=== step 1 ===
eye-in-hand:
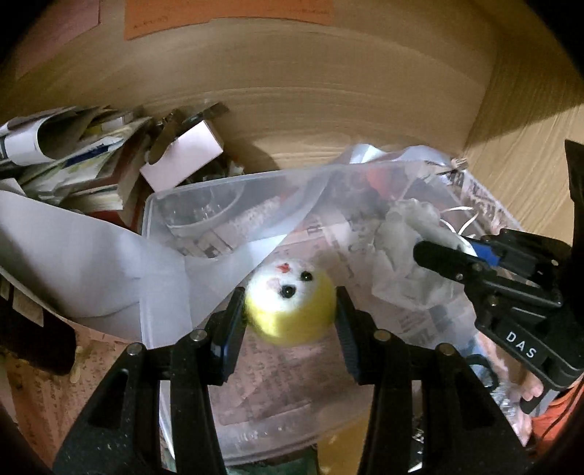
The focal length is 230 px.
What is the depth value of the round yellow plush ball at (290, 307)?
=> 9.0 centimetres.
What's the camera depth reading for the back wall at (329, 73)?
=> 19.8 centimetres.
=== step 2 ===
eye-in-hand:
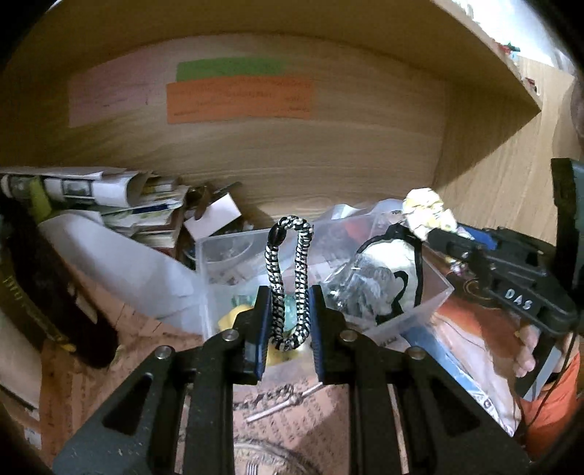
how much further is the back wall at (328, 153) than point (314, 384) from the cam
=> 16.0 centimetres.
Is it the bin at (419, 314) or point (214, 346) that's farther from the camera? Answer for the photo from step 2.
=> The bin at (419, 314).
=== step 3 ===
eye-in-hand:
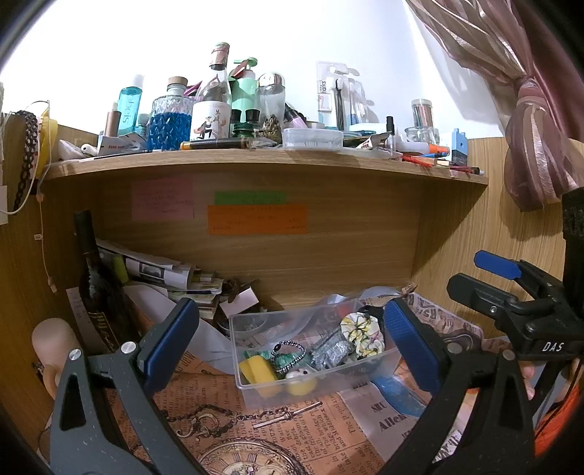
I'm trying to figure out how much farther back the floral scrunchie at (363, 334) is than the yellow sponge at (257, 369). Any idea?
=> 5.2 centimetres.
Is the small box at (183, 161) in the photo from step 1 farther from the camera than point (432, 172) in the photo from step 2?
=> No.
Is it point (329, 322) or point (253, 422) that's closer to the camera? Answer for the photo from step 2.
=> Point (329, 322).
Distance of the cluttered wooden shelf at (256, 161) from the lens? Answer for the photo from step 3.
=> 22.3 centimetres.
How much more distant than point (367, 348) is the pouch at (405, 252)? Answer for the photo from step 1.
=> 7.0 centimetres.
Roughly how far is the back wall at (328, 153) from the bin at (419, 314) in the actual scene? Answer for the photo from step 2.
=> 27.3 centimetres.
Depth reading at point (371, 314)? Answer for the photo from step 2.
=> 18.9 centimetres.
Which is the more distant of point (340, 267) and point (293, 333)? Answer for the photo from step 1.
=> Point (340, 267).
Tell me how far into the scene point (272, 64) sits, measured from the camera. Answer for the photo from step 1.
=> 17.8 centimetres.
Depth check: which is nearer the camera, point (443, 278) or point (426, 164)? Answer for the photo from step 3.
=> Point (426, 164).
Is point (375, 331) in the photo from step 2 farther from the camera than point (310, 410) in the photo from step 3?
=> No.
